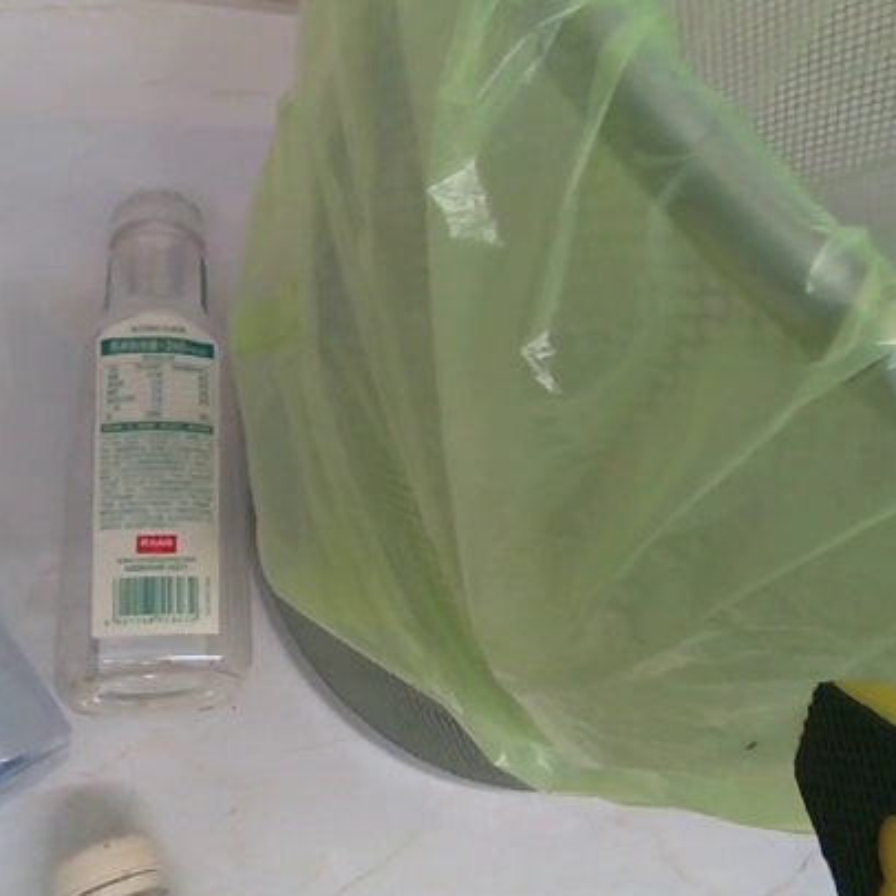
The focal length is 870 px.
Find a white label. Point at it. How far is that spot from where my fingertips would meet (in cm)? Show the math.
Where the fingertips would meet: at (366, 727), depth ~ 9.4 cm
White label: at (157, 367), depth ~ 30.1 cm
Ahead = object depth - fingertip depth = 30.1 - 9.4 = 20.7 cm
Right of the fingertips ~ -6.9 cm
Down from the fingertips ~ -4.8 cm
Total distance = sqrt(ahead**2 + right**2 + down**2) = sqrt(20.7**2 + (-6.9)**2 + (-4.8)**2) = 22.3 cm
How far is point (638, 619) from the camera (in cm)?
11.4
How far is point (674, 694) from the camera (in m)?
0.121
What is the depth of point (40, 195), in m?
0.399
